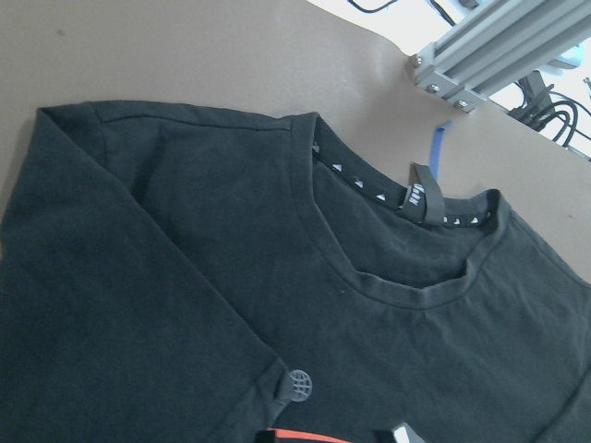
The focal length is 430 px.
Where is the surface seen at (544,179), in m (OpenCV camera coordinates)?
(0.247, -0.044, 0.426)

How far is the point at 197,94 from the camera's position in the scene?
0.894 feet

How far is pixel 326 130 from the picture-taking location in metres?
0.31

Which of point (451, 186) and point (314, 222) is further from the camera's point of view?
point (451, 186)

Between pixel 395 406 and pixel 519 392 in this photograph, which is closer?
pixel 395 406

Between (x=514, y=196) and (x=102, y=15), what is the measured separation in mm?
363

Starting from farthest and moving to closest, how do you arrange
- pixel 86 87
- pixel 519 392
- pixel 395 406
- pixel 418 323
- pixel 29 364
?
pixel 519 392 > pixel 418 323 > pixel 395 406 > pixel 86 87 > pixel 29 364

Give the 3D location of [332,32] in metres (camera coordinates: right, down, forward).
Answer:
(0.029, -0.151, 0.339)

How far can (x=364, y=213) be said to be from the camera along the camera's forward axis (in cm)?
30.7

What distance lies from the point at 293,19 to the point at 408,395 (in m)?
0.28

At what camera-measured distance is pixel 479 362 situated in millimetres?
322

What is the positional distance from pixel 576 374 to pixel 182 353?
0.34 meters

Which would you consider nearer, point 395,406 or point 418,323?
point 395,406

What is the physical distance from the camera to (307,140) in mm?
286

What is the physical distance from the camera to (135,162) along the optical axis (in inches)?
9.50

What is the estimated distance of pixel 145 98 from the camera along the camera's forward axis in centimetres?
25.6

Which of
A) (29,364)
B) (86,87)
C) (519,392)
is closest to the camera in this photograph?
(29,364)

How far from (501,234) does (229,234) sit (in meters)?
0.24

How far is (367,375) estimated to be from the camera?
27.5cm

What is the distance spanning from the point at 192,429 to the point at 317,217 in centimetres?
14.4

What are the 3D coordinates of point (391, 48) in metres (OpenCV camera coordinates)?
(0.081, -0.149, 0.365)

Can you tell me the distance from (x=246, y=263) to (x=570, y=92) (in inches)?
27.53

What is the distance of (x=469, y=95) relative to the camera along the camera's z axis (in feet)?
1.19
